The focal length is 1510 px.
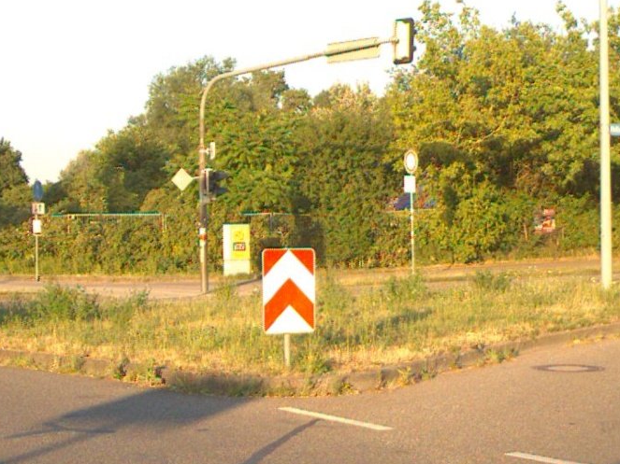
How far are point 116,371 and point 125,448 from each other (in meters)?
4.96

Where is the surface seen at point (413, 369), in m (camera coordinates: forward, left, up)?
(14.43, -0.99, -1.25)

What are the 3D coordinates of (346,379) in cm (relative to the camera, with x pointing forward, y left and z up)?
(1378, -33, -128)

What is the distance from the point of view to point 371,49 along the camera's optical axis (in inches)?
1375

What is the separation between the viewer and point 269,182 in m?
47.8

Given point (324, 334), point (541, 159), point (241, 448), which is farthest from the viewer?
point (541, 159)

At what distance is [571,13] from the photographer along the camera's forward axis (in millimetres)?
47986

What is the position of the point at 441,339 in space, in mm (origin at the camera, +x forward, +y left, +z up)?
(16758, -1461, -1133)

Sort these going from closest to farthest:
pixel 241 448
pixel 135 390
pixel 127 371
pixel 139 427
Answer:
pixel 241 448
pixel 139 427
pixel 135 390
pixel 127 371

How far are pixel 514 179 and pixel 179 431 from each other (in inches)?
1686

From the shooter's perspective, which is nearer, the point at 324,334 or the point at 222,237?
the point at 324,334

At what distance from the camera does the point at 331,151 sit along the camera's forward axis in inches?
1898

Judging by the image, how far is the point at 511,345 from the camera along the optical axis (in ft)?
55.8

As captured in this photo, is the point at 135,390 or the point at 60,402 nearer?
the point at 60,402

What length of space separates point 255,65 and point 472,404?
25.7 meters

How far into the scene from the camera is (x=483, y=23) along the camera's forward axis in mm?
48845

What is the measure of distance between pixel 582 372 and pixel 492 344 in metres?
1.83

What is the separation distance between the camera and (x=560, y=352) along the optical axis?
17.5 metres

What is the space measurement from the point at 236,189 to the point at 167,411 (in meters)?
36.5

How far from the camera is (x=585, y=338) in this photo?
62.9 feet

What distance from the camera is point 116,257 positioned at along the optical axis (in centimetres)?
4779

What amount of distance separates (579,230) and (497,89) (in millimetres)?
8142

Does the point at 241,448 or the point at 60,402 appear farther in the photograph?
the point at 60,402
